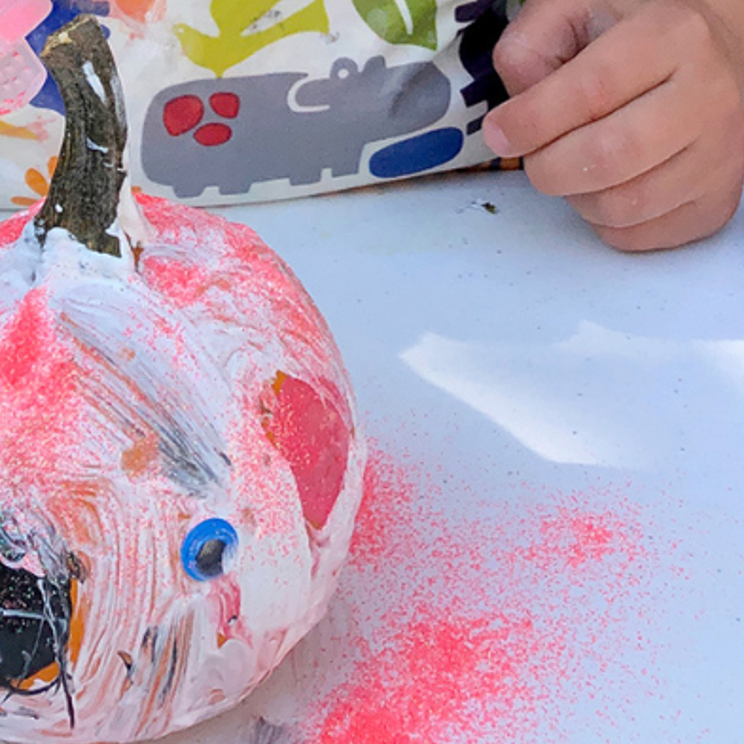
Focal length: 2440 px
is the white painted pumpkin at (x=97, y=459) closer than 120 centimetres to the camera Yes.
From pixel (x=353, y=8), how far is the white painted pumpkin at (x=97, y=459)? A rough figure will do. I'd say 23 centimetres.
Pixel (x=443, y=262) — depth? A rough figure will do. It's about 69 centimetres away.
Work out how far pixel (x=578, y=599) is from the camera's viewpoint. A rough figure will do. Roughly 58 centimetres.
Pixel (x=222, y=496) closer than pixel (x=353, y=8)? Yes.
